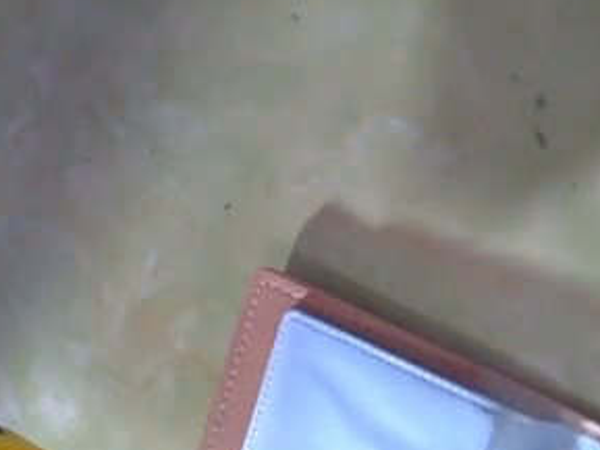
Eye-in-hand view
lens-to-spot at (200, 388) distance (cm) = 20.4
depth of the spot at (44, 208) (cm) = 23.7
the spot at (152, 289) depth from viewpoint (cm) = 21.3
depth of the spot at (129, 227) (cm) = 21.8
